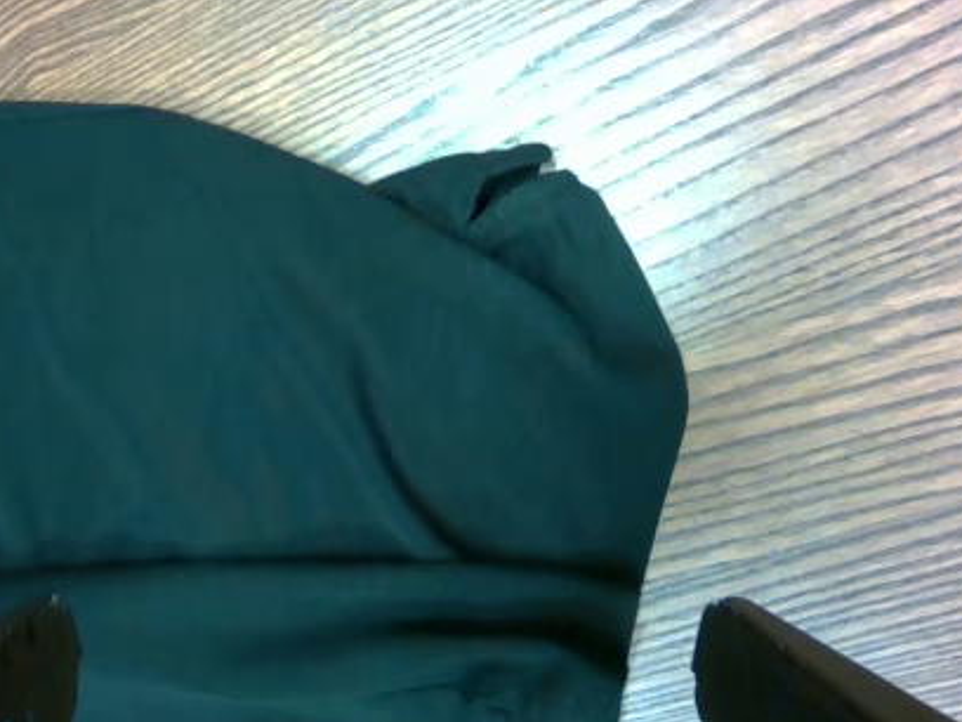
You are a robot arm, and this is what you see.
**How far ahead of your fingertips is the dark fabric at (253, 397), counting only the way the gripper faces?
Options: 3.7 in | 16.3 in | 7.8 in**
7.8 in

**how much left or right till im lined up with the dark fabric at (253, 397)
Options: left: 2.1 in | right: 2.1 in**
left: 2.1 in

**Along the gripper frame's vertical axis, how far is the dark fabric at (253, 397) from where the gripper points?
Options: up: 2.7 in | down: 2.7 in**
down: 2.7 in

